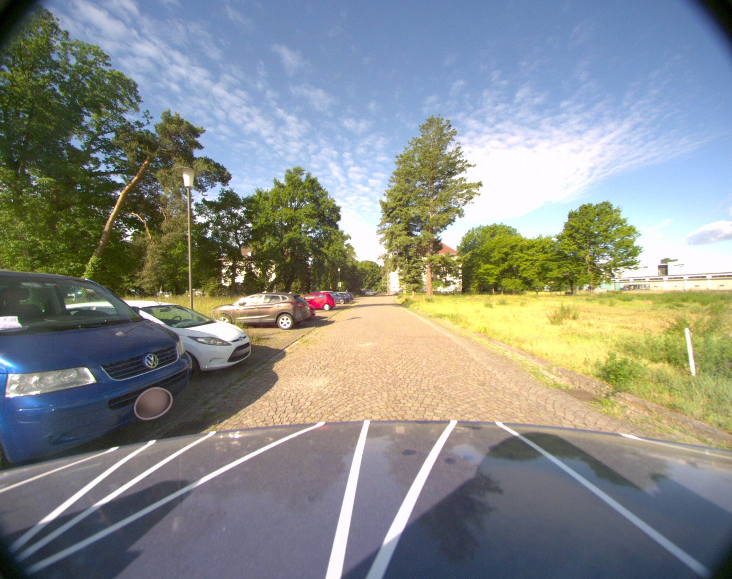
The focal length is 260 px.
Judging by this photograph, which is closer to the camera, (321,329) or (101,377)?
(101,377)

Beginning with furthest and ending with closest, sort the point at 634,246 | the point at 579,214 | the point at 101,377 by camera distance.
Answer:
the point at 579,214 > the point at 634,246 > the point at 101,377

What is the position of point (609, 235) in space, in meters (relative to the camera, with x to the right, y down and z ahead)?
(26.48, -6.17, 28.14)

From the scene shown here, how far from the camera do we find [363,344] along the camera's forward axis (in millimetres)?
8176

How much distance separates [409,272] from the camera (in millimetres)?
43105

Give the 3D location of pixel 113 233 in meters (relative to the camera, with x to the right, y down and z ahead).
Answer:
(-25.18, -5.80, 25.52)

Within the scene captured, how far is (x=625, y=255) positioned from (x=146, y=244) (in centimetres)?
5000

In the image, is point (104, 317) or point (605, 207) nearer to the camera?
point (104, 317)

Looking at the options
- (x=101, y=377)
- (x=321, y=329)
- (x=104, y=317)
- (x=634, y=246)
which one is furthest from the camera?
(x=634, y=246)

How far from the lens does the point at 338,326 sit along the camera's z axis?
12239 mm

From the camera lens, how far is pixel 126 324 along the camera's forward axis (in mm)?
3613

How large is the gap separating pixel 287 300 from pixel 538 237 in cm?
4522

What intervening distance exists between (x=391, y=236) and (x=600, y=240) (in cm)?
2688

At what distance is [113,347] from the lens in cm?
297

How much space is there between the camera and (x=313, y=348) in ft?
26.2

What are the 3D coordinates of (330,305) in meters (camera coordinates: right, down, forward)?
(-3.02, 1.06, 21.26)

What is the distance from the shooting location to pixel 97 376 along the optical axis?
247 centimetres

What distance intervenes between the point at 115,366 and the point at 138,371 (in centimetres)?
28

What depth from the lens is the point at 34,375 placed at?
2.21 metres

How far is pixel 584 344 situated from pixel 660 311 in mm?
13650

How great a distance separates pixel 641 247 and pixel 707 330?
27.4 metres

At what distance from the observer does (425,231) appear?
132ft

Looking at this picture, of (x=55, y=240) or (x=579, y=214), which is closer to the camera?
(x=55, y=240)
